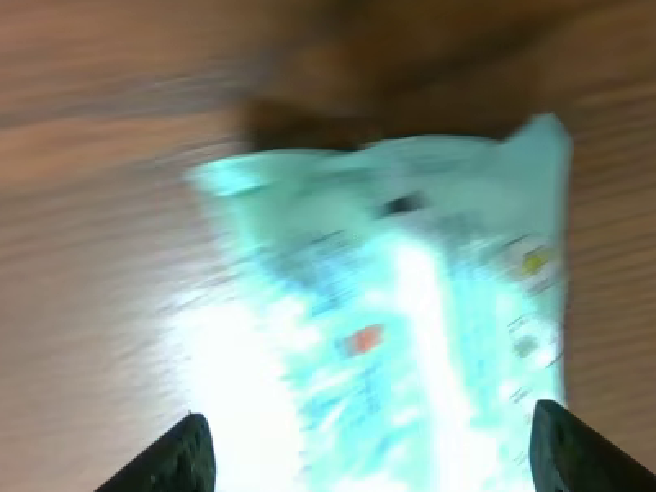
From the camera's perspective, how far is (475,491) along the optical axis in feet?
0.442

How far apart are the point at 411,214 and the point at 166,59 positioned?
76 mm

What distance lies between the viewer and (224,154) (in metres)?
0.146

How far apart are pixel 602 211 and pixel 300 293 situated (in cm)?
9.0

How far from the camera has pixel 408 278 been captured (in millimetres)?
120

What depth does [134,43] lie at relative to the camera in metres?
0.138

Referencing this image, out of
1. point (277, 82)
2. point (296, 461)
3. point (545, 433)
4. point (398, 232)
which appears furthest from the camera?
point (296, 461)

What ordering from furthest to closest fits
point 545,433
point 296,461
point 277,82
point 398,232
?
point 296,461
point 277,82
point 398,232
point 545,433

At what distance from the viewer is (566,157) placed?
14.2cm

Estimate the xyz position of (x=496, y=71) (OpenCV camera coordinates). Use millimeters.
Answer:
(44, -45, 136)

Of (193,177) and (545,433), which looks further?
(193,177)

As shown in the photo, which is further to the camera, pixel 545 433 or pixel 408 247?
pixel 408 247

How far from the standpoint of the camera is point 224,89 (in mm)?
141

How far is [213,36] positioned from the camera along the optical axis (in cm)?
13.7

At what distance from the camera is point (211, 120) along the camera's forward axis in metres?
0.143

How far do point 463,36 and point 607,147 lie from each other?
1.97 inches

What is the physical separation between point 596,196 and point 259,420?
0.403 feet

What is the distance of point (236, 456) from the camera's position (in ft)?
0.575

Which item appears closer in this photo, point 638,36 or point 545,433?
point 545,433

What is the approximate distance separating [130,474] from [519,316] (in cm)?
9.1

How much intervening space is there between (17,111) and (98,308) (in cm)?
5.8

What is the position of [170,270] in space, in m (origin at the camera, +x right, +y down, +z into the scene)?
(-0.045, 0.007, 0.156)

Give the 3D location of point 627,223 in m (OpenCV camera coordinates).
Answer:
(0.086, -0.007, 0.147)
